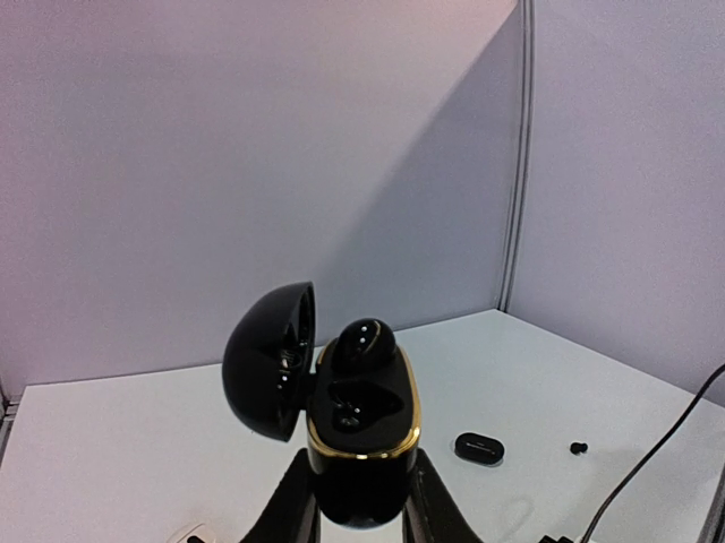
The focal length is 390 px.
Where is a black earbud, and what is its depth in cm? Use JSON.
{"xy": [366, 344], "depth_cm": 8.7}
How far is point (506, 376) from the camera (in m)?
0.666
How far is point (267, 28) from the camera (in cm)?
54.0
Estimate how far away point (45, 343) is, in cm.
46.6
